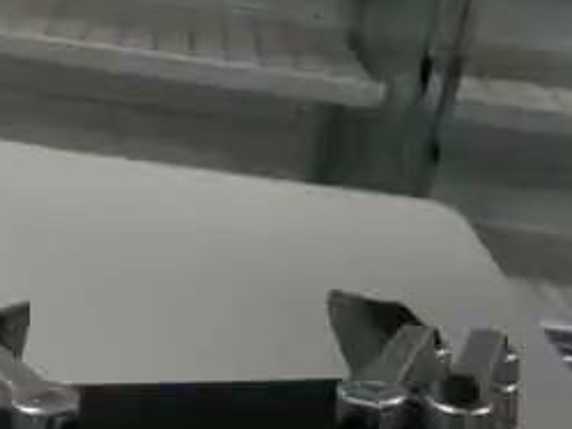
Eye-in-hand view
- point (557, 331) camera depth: 1.36 m.
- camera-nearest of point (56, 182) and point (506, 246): Point (56, 182).
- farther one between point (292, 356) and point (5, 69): Point (5, 69).
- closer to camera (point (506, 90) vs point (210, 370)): Point (210, 370).
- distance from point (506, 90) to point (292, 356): 0.96 m.
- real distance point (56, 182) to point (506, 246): 1.22 m.
